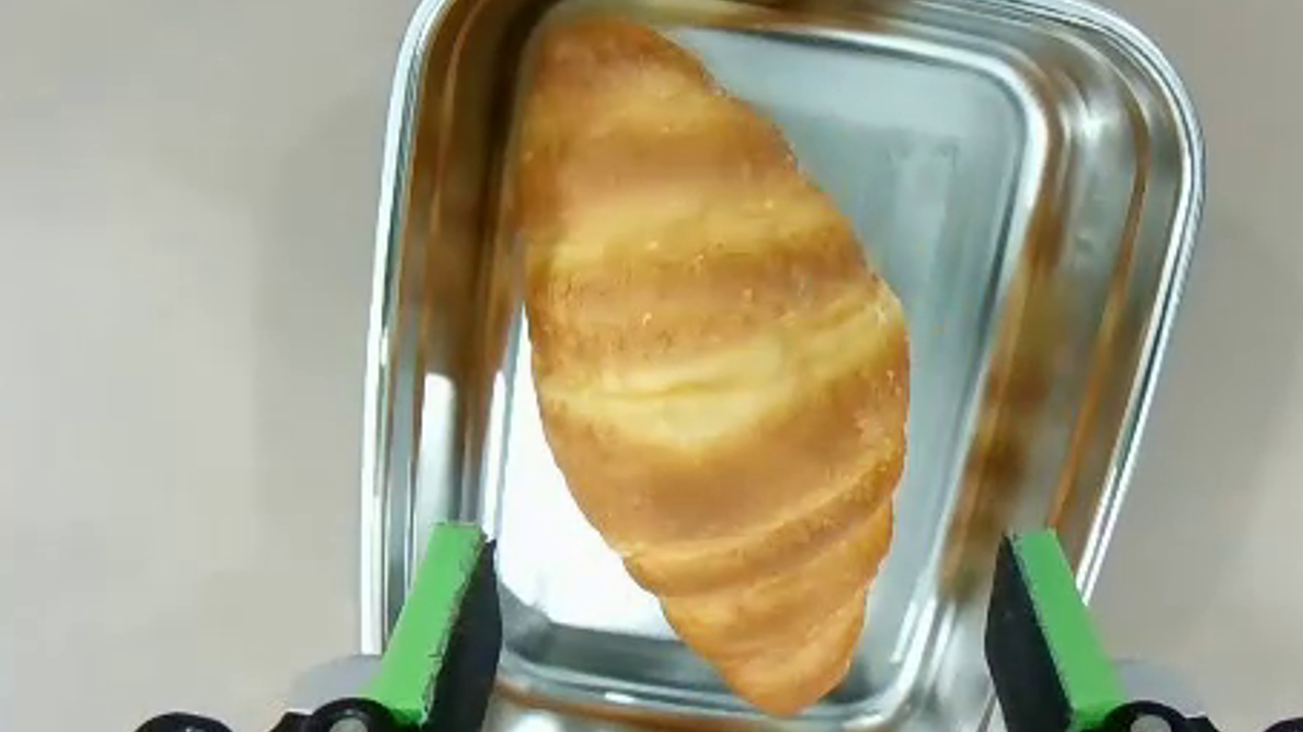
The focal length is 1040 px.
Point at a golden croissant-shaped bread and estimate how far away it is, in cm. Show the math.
Location: (721, 340)
Endpoints: (535, 378), (904, 349)
Span in the image = sqrt((904 - 535)^2 + (378 - 349)^2) = 370 px
Physical span ≈ 6.6 cm
Distance = focal length * physical span / span in the image = 1040 * 6.6 / 370 = 18.6 cm
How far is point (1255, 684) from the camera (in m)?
0.247
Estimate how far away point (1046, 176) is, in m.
0.202
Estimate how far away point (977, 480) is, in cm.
22.0
